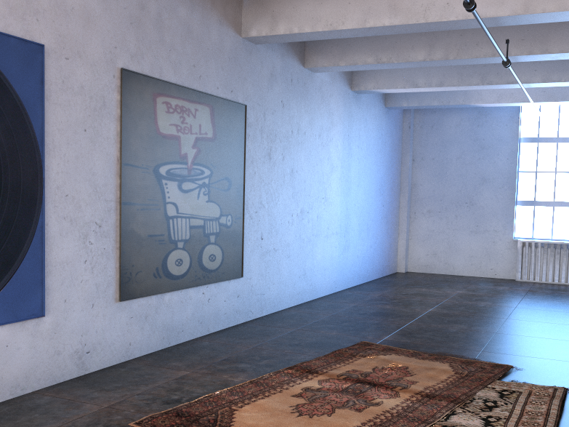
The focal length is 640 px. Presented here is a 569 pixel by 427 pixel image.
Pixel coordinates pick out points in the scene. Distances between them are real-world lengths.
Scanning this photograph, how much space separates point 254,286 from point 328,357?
2.29m

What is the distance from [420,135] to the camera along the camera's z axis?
47.0ft

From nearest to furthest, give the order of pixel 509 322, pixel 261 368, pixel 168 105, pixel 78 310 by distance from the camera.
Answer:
1. pixel 78 310
2. pixel 261 368
3. pixel 168 105
4. pixel 509 322

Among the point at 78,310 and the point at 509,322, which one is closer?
the point at 78,310

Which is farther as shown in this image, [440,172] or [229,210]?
[440,172]

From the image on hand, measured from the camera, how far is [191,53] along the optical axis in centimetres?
691

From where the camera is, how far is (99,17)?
5678 mm

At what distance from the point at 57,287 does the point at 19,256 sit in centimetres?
48

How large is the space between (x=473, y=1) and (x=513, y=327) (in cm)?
442

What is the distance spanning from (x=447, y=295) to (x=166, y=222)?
5.97m

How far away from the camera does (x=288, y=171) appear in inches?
358

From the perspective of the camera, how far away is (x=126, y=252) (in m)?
6.05

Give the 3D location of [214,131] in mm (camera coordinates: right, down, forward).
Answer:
(-781, -918, 7340)

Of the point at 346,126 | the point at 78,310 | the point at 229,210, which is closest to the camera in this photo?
the point at 78,310

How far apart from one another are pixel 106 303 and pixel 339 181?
583 centimetres

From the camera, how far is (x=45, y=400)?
16.0 feet

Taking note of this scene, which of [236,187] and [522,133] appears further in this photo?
[522,133]

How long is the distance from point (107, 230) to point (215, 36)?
2723mm

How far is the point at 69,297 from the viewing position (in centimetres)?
543

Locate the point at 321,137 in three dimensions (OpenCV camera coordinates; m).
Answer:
(0.58, -1.18, 10.13)

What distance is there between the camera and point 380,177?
12.9 metres

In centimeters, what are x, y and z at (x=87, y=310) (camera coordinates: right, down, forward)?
(-170, 85, 562)

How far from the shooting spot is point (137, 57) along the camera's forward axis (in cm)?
614
